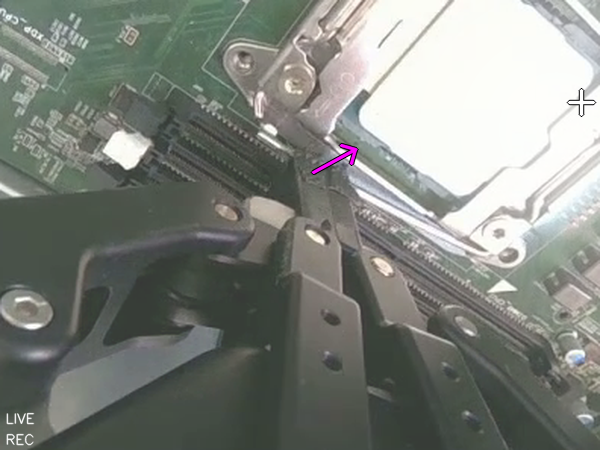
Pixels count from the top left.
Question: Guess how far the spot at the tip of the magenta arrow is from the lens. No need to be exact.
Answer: 16 centimeters

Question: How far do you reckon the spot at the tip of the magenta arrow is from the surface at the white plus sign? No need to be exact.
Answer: 5 centimeters

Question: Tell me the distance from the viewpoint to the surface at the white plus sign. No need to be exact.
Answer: 14 centimeters

